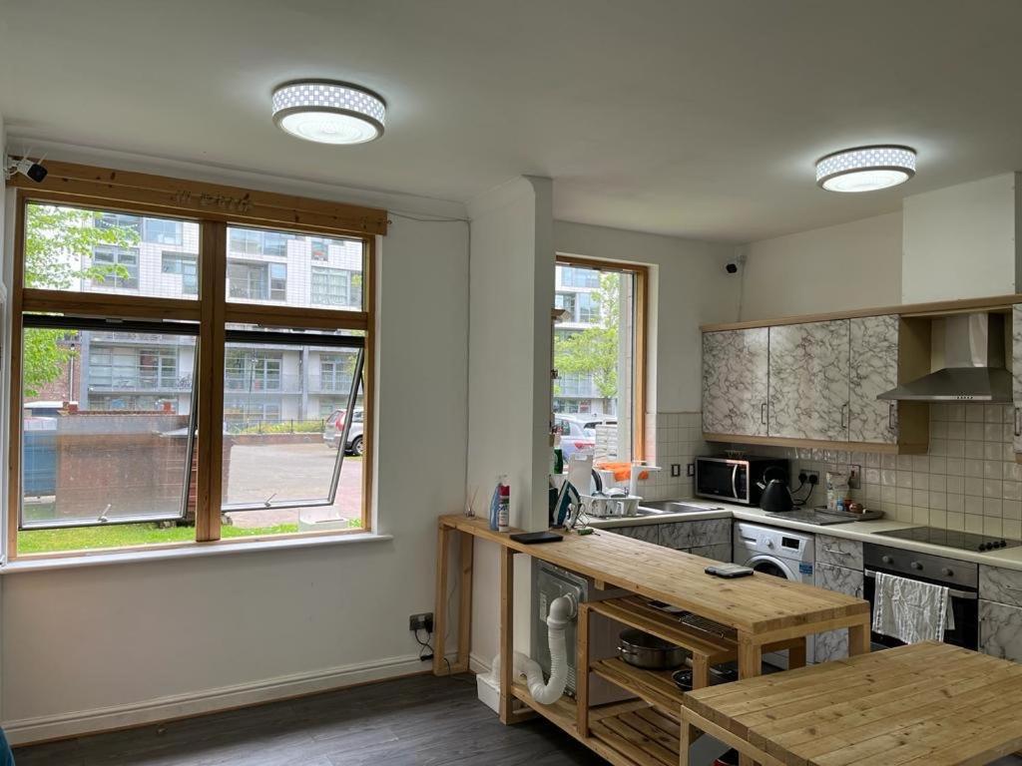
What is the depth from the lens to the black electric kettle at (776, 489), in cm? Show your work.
Opposite edges: (776, 465), (776, 512)
Physical size across the line of sight ≈ 29.4 cm
Size in the image = 512 - 465 = 47 px
Focal length ≈ 740 px
Distance = focal length · physical size / size in the image = 740 · 29.4 / 47 = 462.9 cm
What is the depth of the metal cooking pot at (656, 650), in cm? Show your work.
Opposite edges: (618, 641), (684, 663)
Physical size across the line of sight ≈ 29.4 cm
Size in the image = √((684 - 618)² + (663 - 641)²) = 70 px
Distance = focal length · physical size / size in the image = 740 · 29.4 / 70 = 310.8 cm
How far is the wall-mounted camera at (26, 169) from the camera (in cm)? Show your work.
Opposite edges: (4, 166), (48, 173)
Physical size across the line of sight ≈ 19.1 cm
Size in the image = √((48 - 4)² + (173 - 166)²) = 45 px
Distance = focal length · physical size / size in the image = 740 · 19.1 / 45 = 314.1 cm
